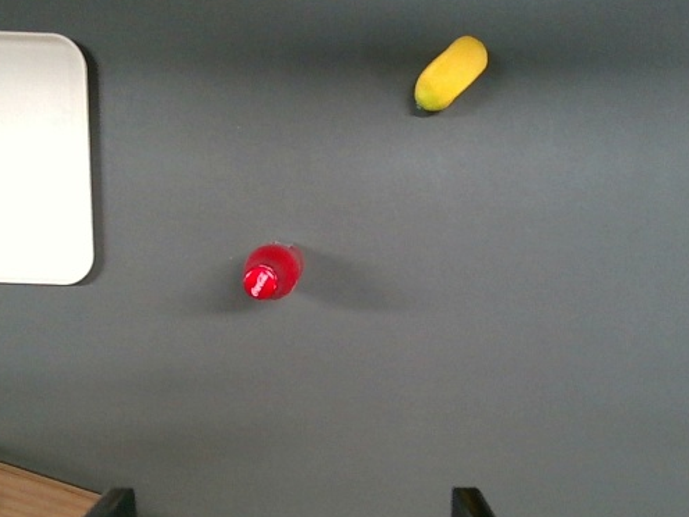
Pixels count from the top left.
Depth-wise, which is further back, the bottle near (274, 267) or the yellow lemon-like fruit near (459, 66)?
Options: the bottle | the yellow lemon-like fruit
the yellow lemon-like fruit
Could you work out the distance between the yellow lemon-like fruit near (459, 66) and the bottle near (274, 267)?
Options: 13.7cm | 28.4cm
28.4cm
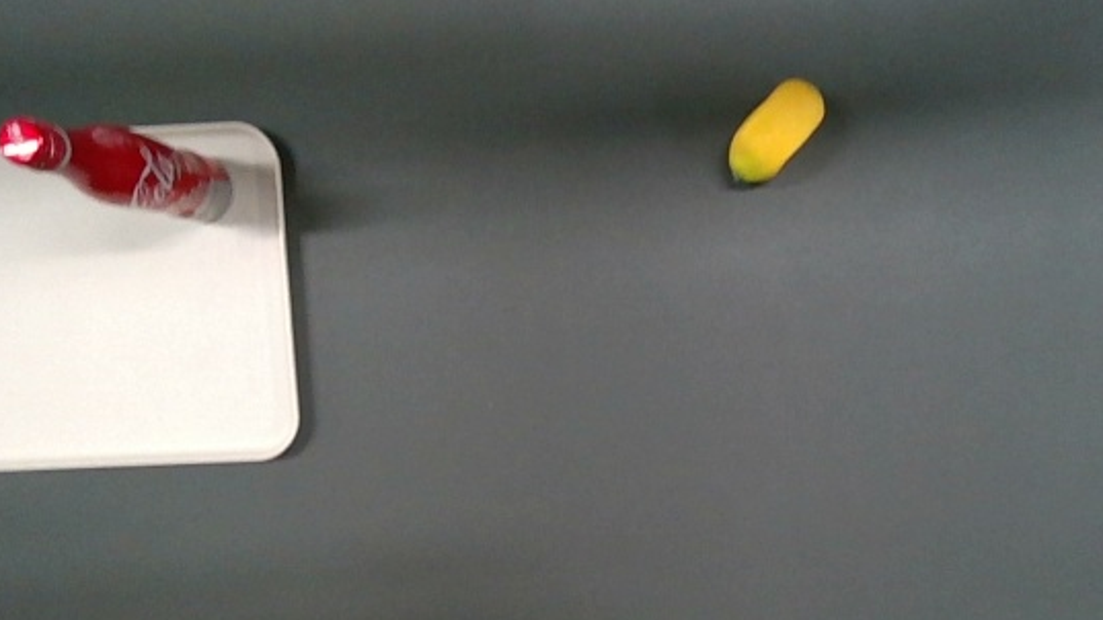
Depth-wise, which is further back, the tray near (126, 335) or the bottle near (122, 167)?
Options: the bottle | the tray
the tray
Could you work out the distance between the yellow lemon-like fruit near (773, 132) and the tray near (126, 335)?
Options: 99.7cm | 53.5cm
53.5cm
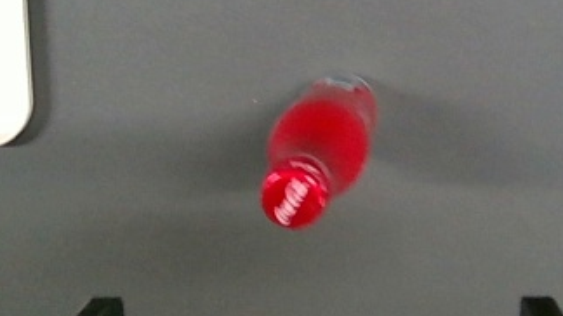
Could you work out the distance between the cap near (298, 186) and the bottle near (320, 138)?
Options: 7.4cm | 2.1cm | 13.9cm | 4.0cm
4.0cm
